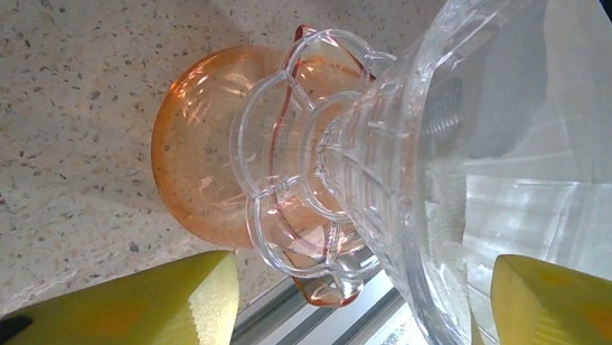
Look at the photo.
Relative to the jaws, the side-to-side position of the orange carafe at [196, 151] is 3 inches to the left.
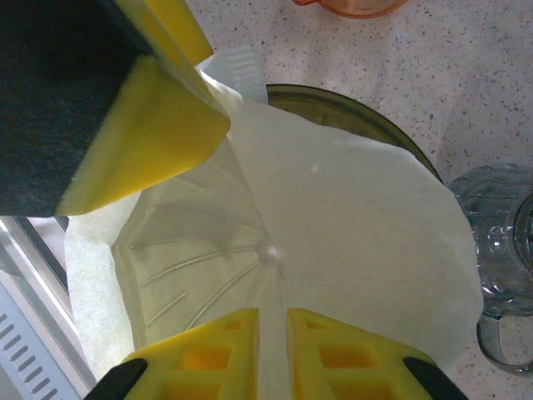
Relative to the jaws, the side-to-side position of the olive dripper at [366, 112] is 1 inch to the right.
